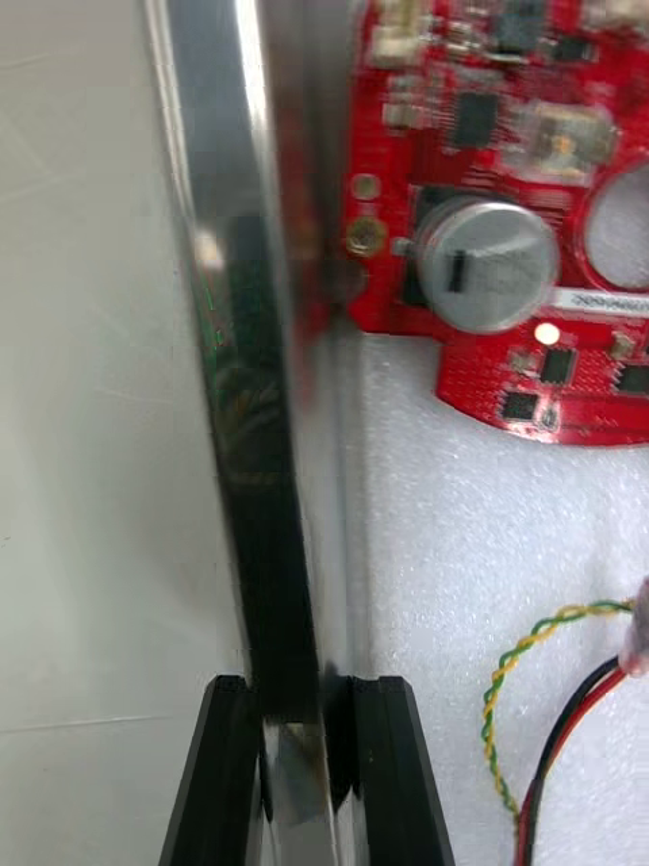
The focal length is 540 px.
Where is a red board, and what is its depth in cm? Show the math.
Position in the image: (615, 73)
Opposite edges: (496, 56), (496, 426)
Apparent size = 426 - 56 = 370 px
Actual size: about 5.7 cm
Distance from the camera = focal length * actual size / apparent size = 540 * 5.7 / 370 = 8.3 cm
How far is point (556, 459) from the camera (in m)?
0.099
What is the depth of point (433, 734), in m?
0.120
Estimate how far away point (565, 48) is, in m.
0.075
